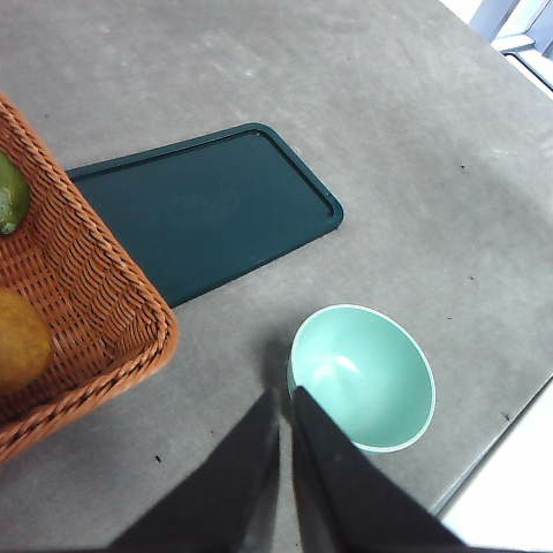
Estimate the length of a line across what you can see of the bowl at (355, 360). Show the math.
Actual span ≈ 11.9 cm
Edges: (302, 324), (427, 425)
Span in pixels = sqrt((427 - 302)^2 + (425 - 324)^2) = 161 px
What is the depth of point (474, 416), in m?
0.479
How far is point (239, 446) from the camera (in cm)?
9.3
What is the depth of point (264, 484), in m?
0.093
